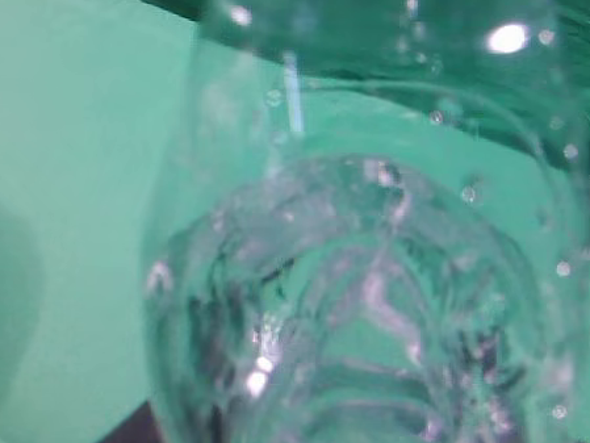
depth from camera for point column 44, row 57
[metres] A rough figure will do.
Depth: 0.49 m.
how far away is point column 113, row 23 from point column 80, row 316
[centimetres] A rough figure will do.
Around 31 cm, point to point.
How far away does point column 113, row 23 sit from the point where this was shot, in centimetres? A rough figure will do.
54 cm or so.
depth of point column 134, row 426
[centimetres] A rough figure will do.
8 cm.
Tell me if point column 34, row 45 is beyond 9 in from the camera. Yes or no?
Yes.
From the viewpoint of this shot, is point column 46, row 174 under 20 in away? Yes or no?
Yes.
